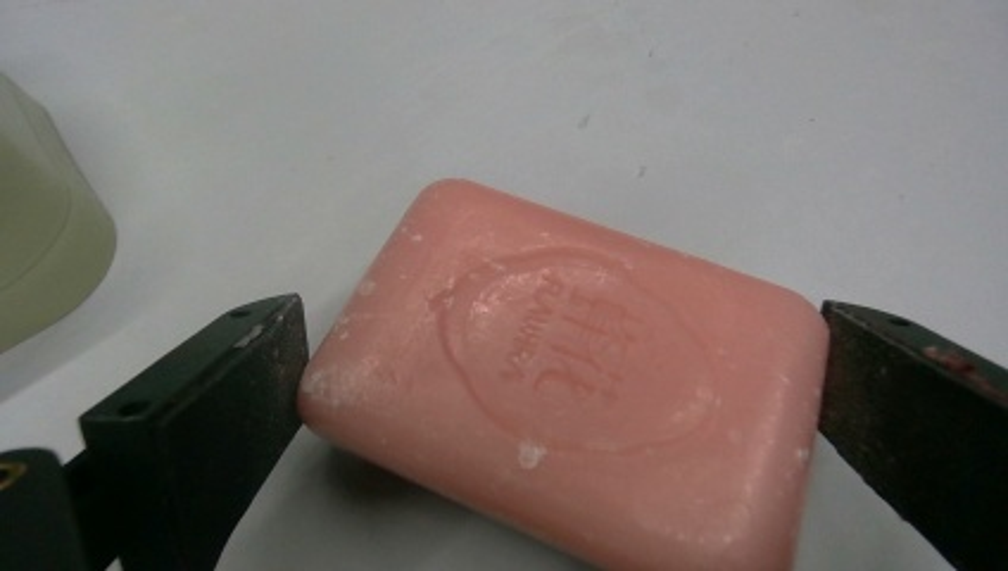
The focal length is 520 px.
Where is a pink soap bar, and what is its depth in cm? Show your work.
Location: (564, 372)
Edges: (343, 310), (808, 465)
Apparent size = √((808 − 343)² + (465 − 310)²) = 490 px
Real size ≈ 7.2 cm
Distance = focal length × real size ÷ apparent size = 520 × 7.2 ÷ 490 = 7.6 cm
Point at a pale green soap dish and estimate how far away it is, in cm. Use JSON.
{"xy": [58, 231], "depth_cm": 10.5}
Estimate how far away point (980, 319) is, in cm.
11.5
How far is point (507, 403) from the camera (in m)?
0.075
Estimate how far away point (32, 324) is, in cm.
10.7
